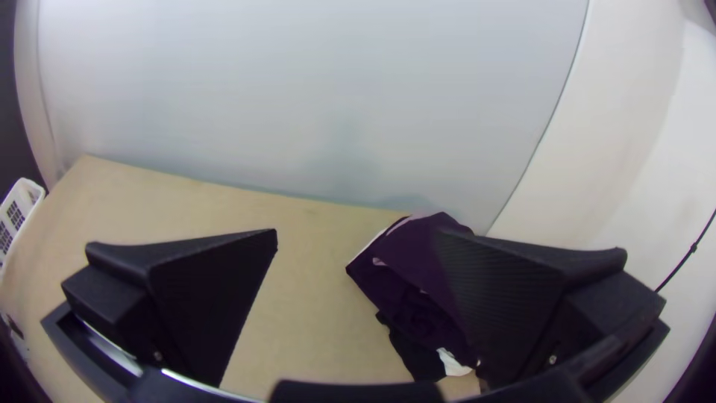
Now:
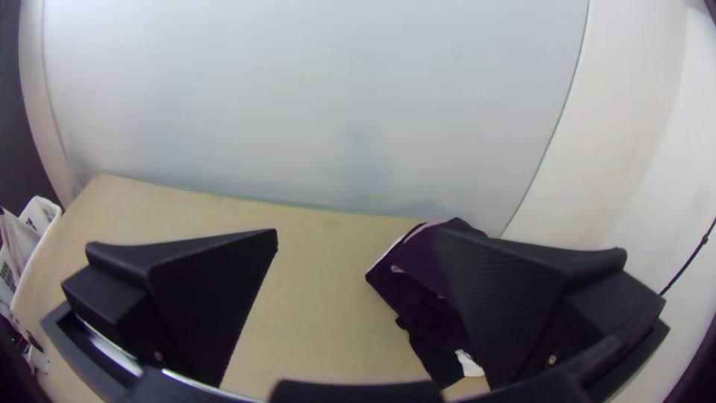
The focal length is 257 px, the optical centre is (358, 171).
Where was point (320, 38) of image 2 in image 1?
[309, 21]
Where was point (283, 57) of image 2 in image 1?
[270, 40]
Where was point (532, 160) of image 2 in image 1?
[521, 157]
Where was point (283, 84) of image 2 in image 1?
[268, 67]
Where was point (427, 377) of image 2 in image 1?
[409, 376]
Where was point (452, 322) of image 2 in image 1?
[435, 319]
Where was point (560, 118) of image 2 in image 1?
[551, 116]
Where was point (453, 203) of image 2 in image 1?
[438, 196]
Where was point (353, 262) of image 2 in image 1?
[334, 253]
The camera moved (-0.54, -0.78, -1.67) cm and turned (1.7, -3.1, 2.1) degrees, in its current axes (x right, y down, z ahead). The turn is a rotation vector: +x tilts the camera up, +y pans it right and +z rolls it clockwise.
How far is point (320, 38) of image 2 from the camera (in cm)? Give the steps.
Match in image 1: (309, 21)
Lens distortion: too large to triangulate
Depth: about 45.4 cm
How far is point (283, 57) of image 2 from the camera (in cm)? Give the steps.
Match in image 1: (270, 40)
Lens distortion: too large to triangulate
Depth: about 47.1 cm
